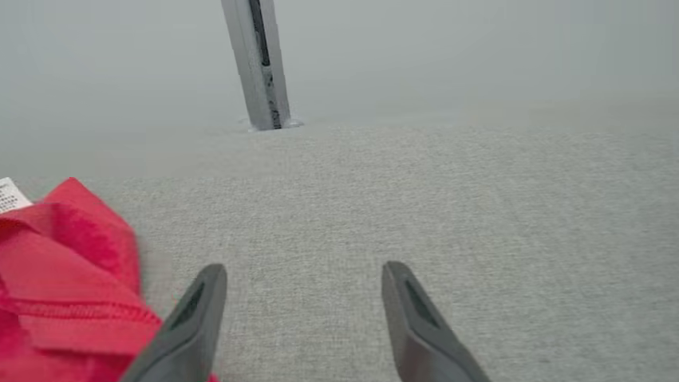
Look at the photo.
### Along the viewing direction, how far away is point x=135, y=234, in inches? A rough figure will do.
About 9 in

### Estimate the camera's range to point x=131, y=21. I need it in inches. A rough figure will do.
About 21 in

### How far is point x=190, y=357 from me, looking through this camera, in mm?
About 73 mm

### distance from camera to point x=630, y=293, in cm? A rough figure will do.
About 17 cm

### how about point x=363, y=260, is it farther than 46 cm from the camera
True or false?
False

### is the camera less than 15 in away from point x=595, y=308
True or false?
True

